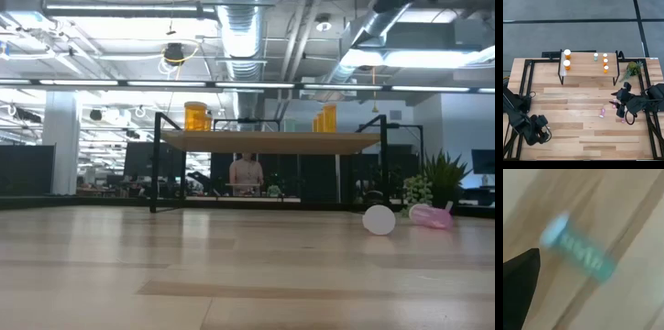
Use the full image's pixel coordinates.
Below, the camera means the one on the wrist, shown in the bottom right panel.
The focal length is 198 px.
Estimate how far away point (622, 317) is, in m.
0.190
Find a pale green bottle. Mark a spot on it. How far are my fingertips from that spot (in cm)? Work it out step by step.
Where the fingertips would meet: pixel (605, 257), depth ≈ 11.0 cm
Pale green bottle: pixel (577, 247), depth ≈ 17.3 cm
Ahead = object depth - fingertip depth = 17.3 - 11.0 = 6.3 cm
Right of the fingertips ≈ -1.9 cm
Down from the fingertips ≈ 0.3 cm
Distance = sqrt(ahead^2 + right^2 + down^2) = sqrt(6.3^2 + (-1.9)^2 + 0.3^2) = 6.6 cm
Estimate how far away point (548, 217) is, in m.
0.166
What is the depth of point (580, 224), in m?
0.173
